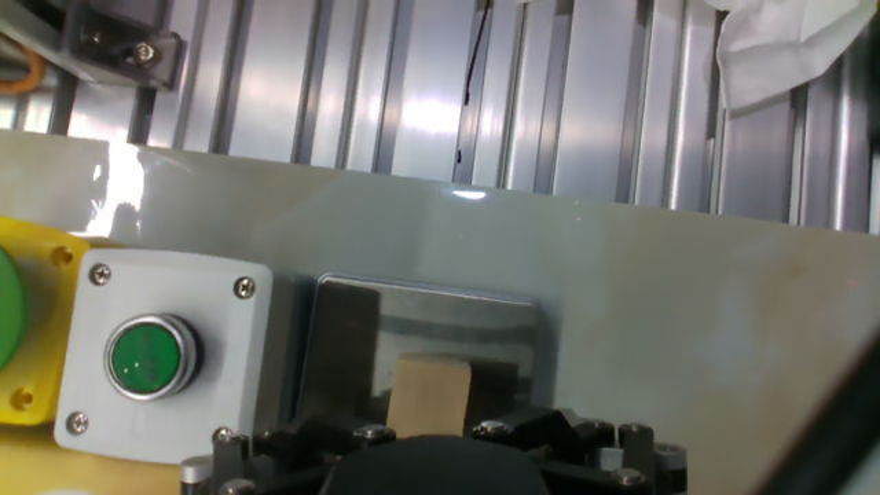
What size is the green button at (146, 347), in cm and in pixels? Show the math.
True span ≈ 2.2 cm
Edges: (146, 323), (146, 392)
Span in the image = 392 - 323 = 69 px
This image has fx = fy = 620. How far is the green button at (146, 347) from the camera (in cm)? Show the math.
Depth = focal length * true span / span in the image = 620 * 2.2 / 69 = 19.8 cm
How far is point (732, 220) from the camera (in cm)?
29.8
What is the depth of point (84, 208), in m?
0.30
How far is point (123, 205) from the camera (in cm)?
29.8
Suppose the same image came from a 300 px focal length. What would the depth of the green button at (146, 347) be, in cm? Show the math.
Depth = focal length * true span / span in the image = 300 * 2.2 / 69 = 9.6 cm
